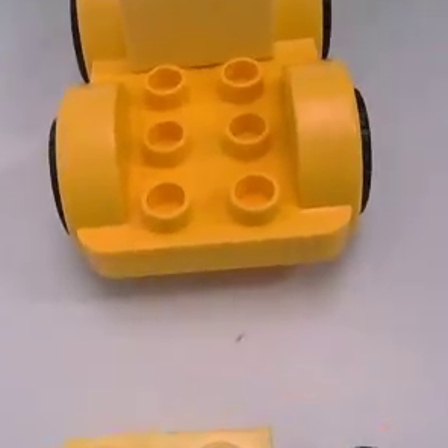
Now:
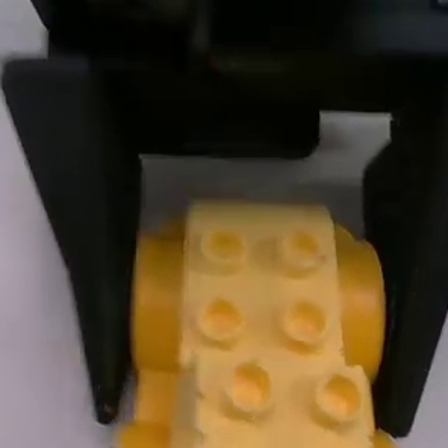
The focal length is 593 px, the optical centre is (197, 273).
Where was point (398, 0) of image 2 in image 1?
out of view
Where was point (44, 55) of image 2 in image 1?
moved
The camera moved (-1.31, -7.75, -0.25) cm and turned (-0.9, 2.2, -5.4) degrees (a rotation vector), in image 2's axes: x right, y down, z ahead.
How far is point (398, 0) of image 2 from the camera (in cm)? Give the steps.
In image 1: out of view, so can't triangulate
Depth by eye ≈ 11.5 cm
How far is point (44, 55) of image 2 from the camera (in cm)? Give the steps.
In image 1: it moved, so can't triangulate
Depth by eye ≈ 11.7 cm
